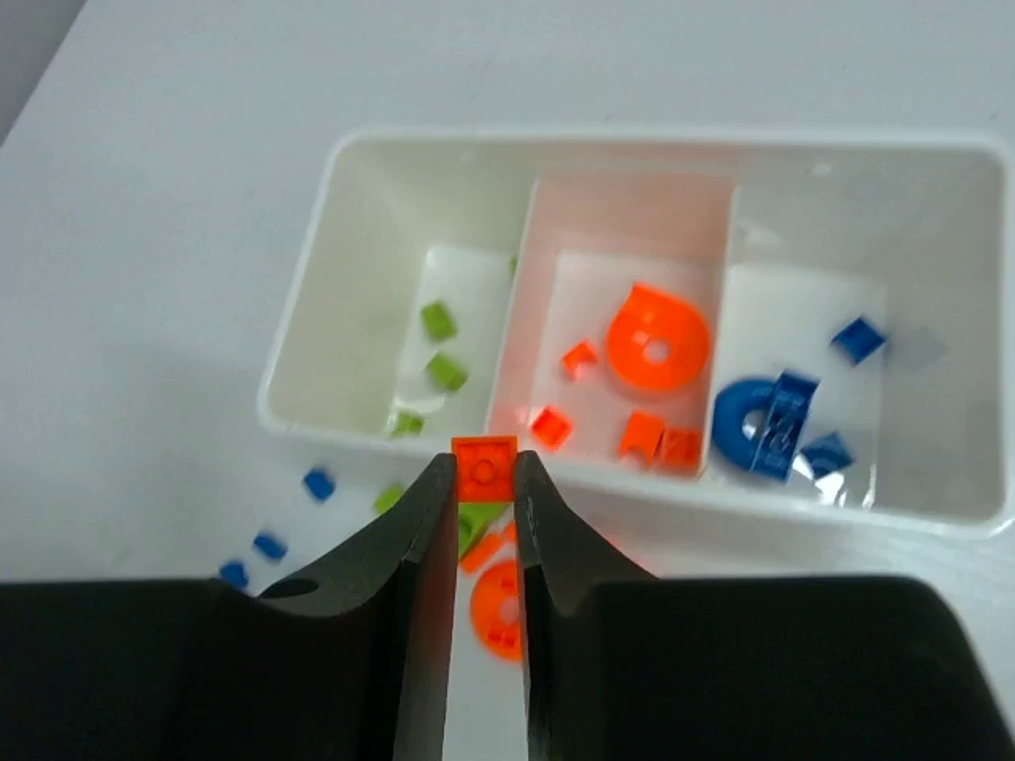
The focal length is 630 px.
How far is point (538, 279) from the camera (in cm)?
30.6
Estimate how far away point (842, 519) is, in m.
0.193
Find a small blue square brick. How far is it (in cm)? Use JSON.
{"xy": [319, 482], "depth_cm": 33.5}
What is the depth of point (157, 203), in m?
0.431
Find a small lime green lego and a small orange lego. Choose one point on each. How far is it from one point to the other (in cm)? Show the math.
Small lime green lego: pixel (449, 376), depth ≈ 32.3 cm
Small orange lego: pixel (484, 458), depth ≈ 13.9 cm
Gap across the image ≈ 3.3 cm
Depth gap = 32.3 - 13.9 = 18.4 cm
Straight-line distance = √(gap across the image² + depth gap²) = √(3.3² + 18.4²) = 18.7 cm
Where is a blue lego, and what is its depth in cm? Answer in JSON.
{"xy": [858, 340], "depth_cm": 28.6}
